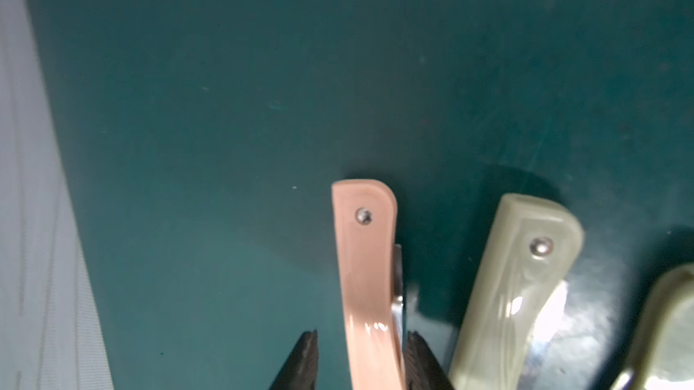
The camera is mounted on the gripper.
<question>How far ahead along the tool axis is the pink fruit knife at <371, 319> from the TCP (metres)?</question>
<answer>0.007 metres</answer>
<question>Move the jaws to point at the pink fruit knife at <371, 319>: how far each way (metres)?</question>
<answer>0.002 metres to the right; 0.007 metres up</answer>
